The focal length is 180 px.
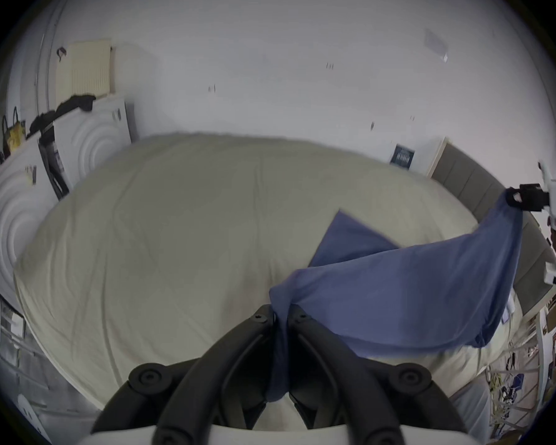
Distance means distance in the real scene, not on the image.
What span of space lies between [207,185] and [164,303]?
0.343 meters

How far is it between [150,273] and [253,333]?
11.56 inches

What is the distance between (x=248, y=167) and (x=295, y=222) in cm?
29.1

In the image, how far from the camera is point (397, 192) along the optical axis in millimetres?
618

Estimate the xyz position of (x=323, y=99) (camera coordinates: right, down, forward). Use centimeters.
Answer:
(25.9, -70.7, 83.7)

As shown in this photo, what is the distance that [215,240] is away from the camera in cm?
34.0

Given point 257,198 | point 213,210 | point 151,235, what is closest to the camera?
point 151,235

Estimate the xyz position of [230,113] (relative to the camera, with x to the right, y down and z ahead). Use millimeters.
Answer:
(-281, -651, 909)

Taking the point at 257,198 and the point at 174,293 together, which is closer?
the point at 174,293

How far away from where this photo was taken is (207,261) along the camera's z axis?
0.994 feet

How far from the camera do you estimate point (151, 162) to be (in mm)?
572

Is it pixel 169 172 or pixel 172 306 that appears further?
pixel 169 172

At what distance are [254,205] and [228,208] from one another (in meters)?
0.064

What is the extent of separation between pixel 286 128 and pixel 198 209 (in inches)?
31.99

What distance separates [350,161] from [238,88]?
740mm

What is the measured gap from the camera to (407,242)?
406 millimetres

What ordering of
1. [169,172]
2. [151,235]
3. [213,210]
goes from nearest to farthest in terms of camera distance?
[151,235], [213,210], [169,172]

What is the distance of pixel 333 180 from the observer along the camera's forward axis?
590 mm

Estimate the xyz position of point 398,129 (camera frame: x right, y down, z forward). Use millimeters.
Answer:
(783, -617, 888)

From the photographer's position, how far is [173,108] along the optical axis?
858mm

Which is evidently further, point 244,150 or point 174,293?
point 244,150

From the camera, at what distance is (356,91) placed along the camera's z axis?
2.558 ft

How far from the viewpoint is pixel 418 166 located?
40.30 inches
